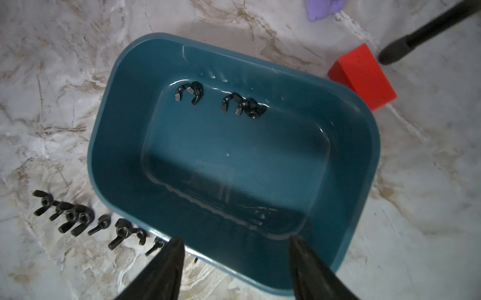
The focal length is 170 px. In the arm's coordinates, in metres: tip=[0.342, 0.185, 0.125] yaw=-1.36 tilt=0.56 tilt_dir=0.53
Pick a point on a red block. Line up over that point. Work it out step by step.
Red block: pixel (356, 71)
Spot straight below the gripper: (255, 201)
Offset right in the image: about 0.098 m
Offset up in the image: about 0.125 m
Image right, in the arm's axes = (cos(yaw), sin(yaw)) = (cos(-1.36), sin(-1.36)) = (0.209, -0.978)
Image up, in the arm's axes = (-sin(yaw), cos(yaw)) = (0.978, 0.209)
Move = offset right * image right + offset up * image up = 0.098 * (0.209, -0.978) + 0.125 * (0.978, 0.209) = (0.143, -0.070) m
Target = tip + move = (0.342, 0.185) + (0.143, -0.070) = (0.485, 0.115) m
Distance to move = sqrt(0.143^2 + (-0.070)^2) = 0.159 m
Lined up before moving (within 0.02 m)? 0.159 >= 0.02, so no
